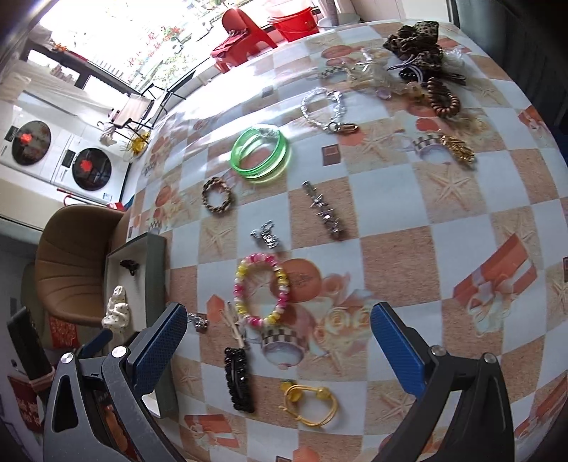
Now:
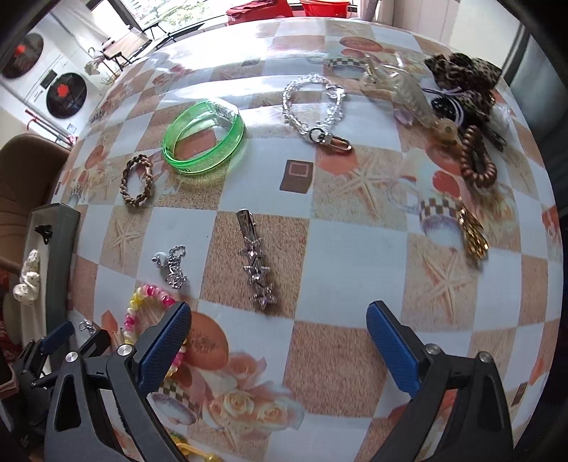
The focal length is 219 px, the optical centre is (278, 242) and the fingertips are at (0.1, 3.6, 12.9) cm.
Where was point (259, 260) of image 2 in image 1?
[326, 206]
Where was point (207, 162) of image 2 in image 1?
[270, 165]
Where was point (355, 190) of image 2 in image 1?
[369, 150]
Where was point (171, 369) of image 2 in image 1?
[279, 310]
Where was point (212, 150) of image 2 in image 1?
[271, 157]
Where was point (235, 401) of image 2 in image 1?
[334, 318]
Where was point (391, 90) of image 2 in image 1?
[369, 79]
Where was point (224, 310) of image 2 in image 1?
[311, 249]
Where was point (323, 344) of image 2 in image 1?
[384, 248]
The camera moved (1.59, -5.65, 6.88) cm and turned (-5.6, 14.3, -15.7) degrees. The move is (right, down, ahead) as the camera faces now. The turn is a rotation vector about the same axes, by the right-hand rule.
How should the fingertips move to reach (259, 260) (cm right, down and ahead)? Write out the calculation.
Same point in image 1: (326, 206)
Lens distortion: small
Corrected for the turn = (326, 206) rotated by (5.6, -14.3, 15.7) degrees = (282, 192)
Disparity in y = 192 - 260 = -68 px
Pixels from centre = 192 - 242 = -50 px
Depth = (focal length * move down - pixels from centre * move ahead) / disparity = (219 * (-5.65) - (-50) * 6.88) / (-68) = (-1237.35 - (-344)) / (-68) = -893.35 / (-68) = 13.1 cm
Right of the camera = (x - centre x) * depth / focal length = (259 - 278) * 13.1 / 219 = -1.1 cm
Down from the camera = (y - centre y) * depth / focal length = (260 - 242) * 13.1 / 219 = 1.1 cm
Offset = (right, down, depth) - fingertips = (-1.1, 1.1, 13.1) - (0.1, 3.6, 12.9) = (-1.2, -2.5, 0.2) cm
Is that point where the fingertips would close? no
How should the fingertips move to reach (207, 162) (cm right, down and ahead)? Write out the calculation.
Same point in image 1: (270, 165)
Lens distortion: too large to triangulate
Depth ~ 15.5 cm
Right of the camera ~ -5.5 cm
Down from the camera ~ -6.2 cm
Offset = (right, down, depth) - fingertips = (-5.5, -6.2, 15.5) - (0.1, 3.6, 12.9) = (-5.6, -9.8, 2.6) cm
Is that point where the fingertips would close? no
